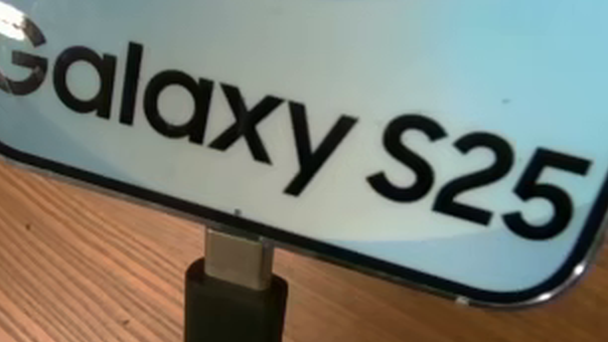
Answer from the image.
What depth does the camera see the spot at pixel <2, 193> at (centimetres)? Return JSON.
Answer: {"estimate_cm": 43.5}
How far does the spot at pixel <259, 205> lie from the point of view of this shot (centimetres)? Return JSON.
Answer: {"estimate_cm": 6.6}
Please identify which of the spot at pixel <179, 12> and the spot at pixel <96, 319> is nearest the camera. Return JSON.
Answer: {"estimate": "spot at pixel <179, 12>"}
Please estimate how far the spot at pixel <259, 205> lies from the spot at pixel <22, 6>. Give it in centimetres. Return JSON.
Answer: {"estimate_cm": 3.3}
